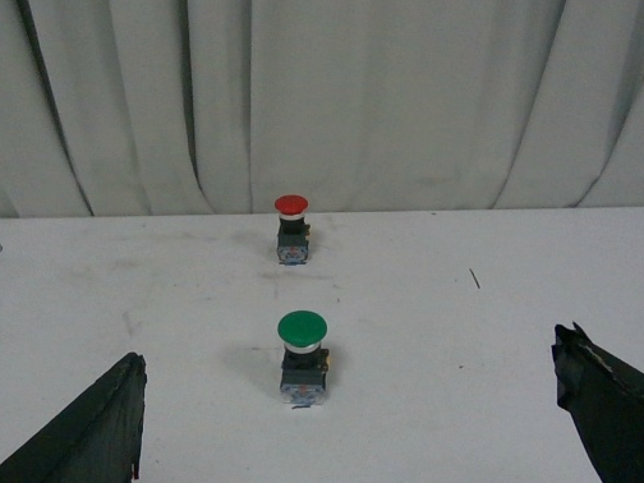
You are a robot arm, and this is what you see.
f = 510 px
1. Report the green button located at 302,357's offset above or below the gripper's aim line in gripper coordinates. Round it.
It's 8 inches down.
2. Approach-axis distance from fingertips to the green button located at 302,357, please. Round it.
The green button located at 302,357 is 9 inches ahead.
